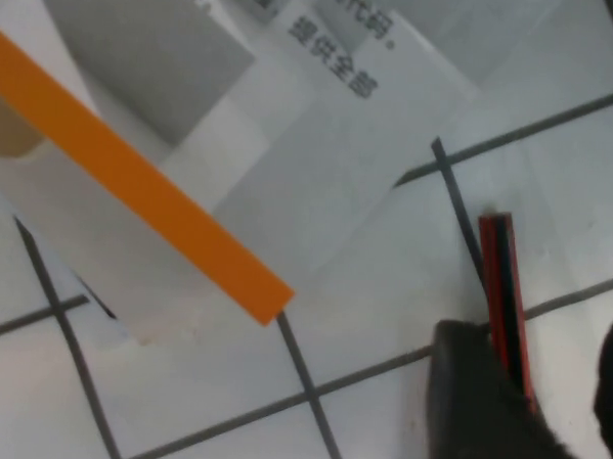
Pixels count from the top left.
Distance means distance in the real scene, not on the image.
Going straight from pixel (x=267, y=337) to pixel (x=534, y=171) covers 73 mm.
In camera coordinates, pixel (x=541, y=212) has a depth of 143 mm.
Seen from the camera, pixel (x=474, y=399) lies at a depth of 82 mm.
